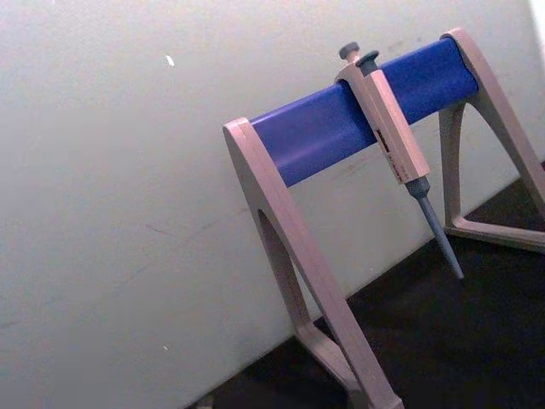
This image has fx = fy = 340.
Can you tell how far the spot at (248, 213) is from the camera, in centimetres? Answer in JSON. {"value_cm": 39.8}
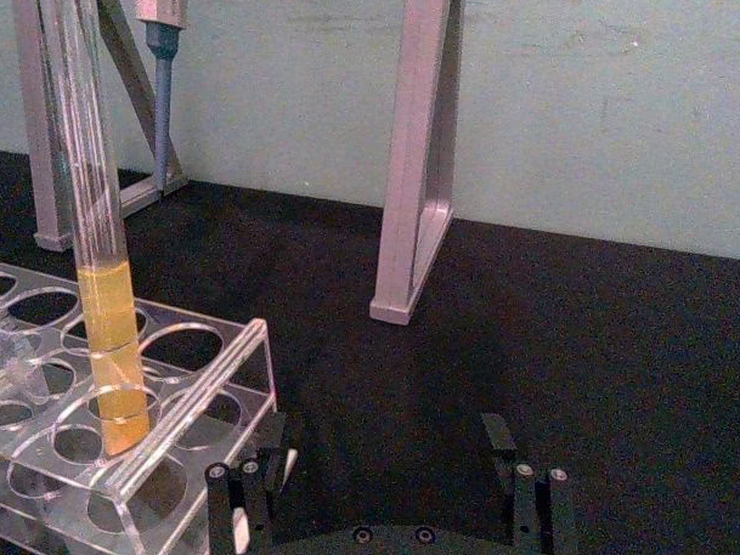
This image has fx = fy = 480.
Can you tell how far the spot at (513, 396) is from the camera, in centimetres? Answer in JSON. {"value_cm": 25.3}
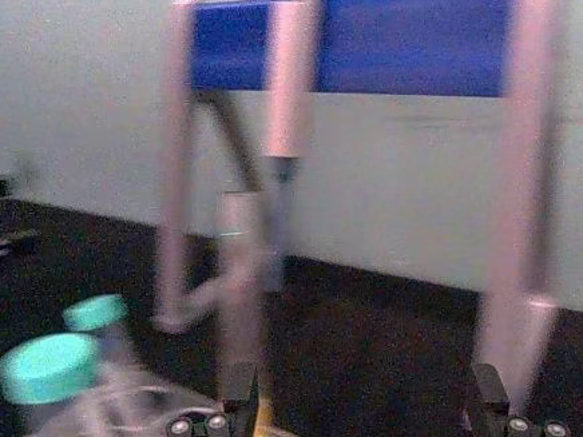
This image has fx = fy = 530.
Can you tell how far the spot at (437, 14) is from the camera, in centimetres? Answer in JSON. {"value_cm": 31.1}
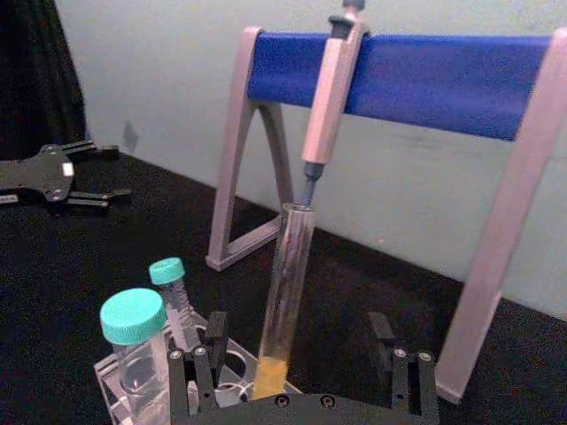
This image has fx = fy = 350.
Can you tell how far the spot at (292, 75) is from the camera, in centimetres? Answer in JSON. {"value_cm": 34.1}
